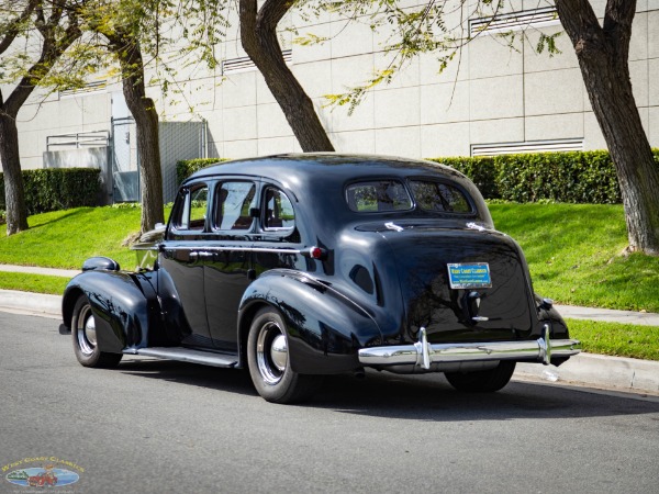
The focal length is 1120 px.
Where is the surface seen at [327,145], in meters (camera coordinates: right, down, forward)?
(-0.02, -1.52, 16.77)

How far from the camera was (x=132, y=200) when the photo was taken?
3178 cm

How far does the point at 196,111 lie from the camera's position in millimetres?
30688

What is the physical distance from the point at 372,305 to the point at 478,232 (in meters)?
1.09

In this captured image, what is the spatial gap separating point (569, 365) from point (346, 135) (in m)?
16.9

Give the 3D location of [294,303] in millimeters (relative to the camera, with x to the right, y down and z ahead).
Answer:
(-246, 402, 7973)

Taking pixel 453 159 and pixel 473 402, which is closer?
pixel 473 402

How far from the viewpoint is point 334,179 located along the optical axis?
343 inches

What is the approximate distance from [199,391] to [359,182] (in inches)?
83.6

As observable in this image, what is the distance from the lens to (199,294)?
30.8 feet

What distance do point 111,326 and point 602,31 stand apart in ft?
27.1

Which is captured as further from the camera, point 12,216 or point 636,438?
point 12,216

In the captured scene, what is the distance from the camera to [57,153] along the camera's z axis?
34562 millimetres

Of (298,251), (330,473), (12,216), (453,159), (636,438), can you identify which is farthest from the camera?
(12,216)

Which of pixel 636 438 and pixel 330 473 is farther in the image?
pixel 636 438

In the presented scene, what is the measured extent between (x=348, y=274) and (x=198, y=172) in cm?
236

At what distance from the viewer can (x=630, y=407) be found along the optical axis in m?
8.30

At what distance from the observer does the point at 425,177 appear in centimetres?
906

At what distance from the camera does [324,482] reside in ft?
19.2

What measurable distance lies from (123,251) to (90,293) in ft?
45.2

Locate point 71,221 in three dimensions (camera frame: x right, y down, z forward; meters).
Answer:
(-6.77, -0.68, 29.50)

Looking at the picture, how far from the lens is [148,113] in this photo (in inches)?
903

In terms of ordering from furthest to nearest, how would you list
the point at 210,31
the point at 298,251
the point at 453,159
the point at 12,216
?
the point at 12,216
the point at 453,159
the point at 210,31
the point at 298,251
